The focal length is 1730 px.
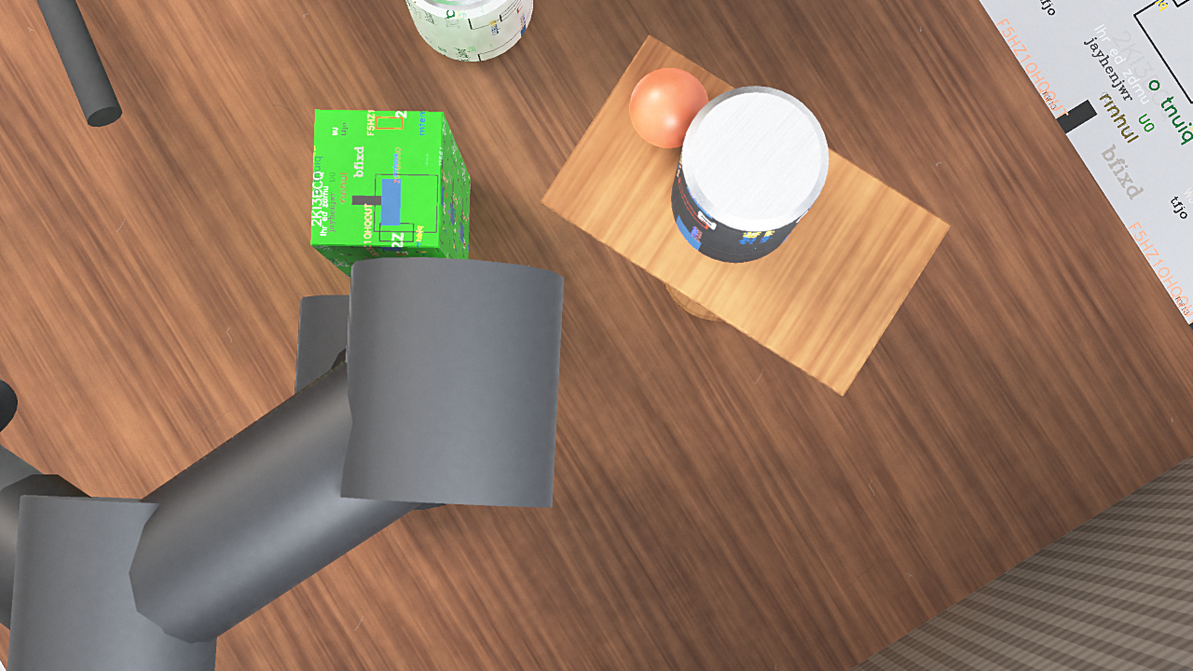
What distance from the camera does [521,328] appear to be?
2.365 feet

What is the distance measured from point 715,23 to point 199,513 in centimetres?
52.5

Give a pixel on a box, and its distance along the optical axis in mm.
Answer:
(388, 187), 907 mm

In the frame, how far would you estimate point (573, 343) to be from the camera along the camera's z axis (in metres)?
1.100

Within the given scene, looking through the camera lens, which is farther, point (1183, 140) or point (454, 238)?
point (1183, 140)

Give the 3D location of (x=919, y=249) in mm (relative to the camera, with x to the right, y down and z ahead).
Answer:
(167, -44, 895)

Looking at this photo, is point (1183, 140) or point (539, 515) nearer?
point (539, 515)

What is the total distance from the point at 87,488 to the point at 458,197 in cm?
30.8

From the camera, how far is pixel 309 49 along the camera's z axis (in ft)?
3.661

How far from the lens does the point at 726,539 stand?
1.089 meters

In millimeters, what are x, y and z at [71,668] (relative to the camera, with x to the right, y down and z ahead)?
(-227, 144, 749)

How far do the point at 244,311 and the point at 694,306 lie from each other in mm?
286

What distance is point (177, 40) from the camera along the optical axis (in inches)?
43.95

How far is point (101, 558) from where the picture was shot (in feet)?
2.471

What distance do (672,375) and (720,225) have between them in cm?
32.0

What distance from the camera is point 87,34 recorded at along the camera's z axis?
3.465 feet

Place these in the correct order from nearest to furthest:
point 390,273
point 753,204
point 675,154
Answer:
point 390,273 → point 753,204 → point 675,154

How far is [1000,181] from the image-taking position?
3.637ft
